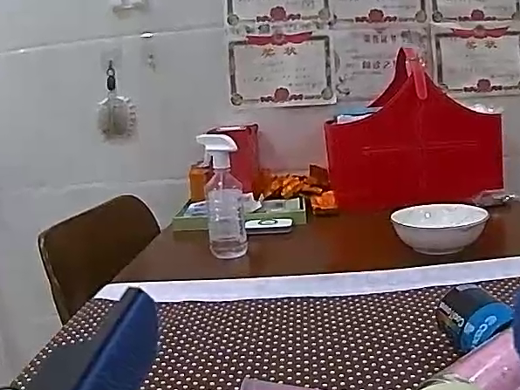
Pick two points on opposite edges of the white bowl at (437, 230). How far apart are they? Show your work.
Real size ~ 14.8 cm
Edge pixels: (394, 229), (482, 229)
Size in the image = 482 - 394 = 88 px
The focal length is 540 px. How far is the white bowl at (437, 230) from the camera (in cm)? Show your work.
Distance from the camera = focal length * real size / size in the image = 540 * 14.8 / 88 = 90.8 cm
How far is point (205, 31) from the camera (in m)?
1.379
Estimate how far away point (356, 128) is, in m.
1.231
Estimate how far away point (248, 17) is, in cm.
138.2
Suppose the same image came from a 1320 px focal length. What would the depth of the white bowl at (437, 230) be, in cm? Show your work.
Distance from the camera = focal length * real size / size in the image = 1320 * 14.8 / 88 = 222.0 cm
